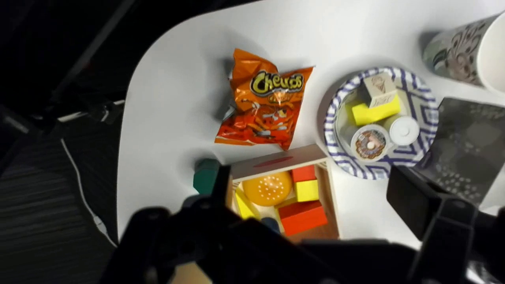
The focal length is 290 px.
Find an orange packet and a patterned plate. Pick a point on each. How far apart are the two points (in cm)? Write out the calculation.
Orange packet: pixel (268, 103), depth ≈ 35.7 cm
Patterned plate: pixel (424, 122), depth ≈ 40.1 cm
Offset in the image plane ≈ 21.9 cm
Depth offset = 40.1 − 35.7 = 4.4 cm
Distance = √(offset in the image plane² + depth offset²) = √(21.9² + 4.4²) = 22.3 cm
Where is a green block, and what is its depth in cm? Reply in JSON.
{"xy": [205, 175], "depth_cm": 38.3}
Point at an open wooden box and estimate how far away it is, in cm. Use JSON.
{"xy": [276, 161], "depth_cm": 38.7}
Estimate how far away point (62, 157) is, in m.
1.056
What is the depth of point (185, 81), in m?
0.382
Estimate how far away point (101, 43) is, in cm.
24.5
